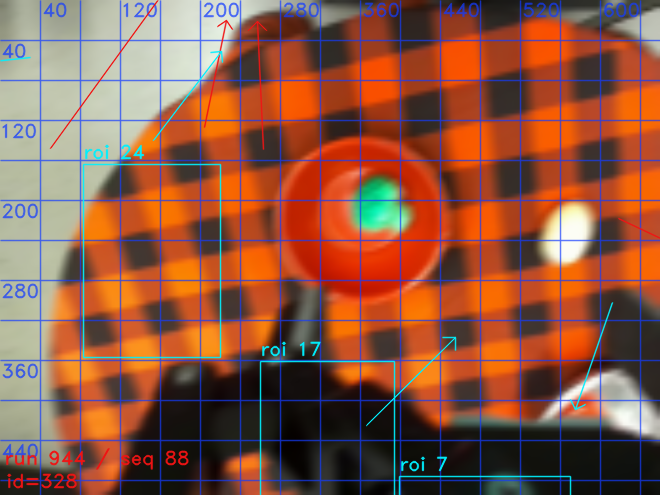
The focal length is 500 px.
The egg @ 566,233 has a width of 5 cm.
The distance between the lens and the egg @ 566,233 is 51 cm.
